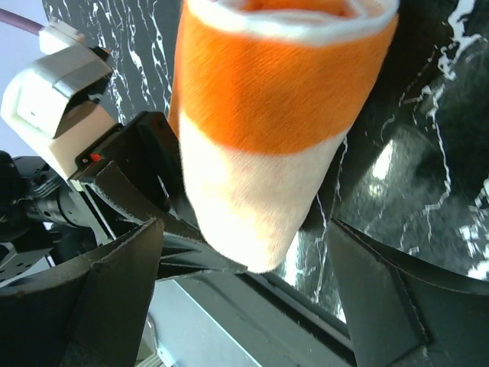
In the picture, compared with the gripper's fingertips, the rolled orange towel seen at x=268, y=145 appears higher.
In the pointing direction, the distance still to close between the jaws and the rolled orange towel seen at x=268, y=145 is 0.019 m.
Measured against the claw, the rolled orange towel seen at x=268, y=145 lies right.
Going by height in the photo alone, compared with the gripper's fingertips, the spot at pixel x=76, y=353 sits lower.
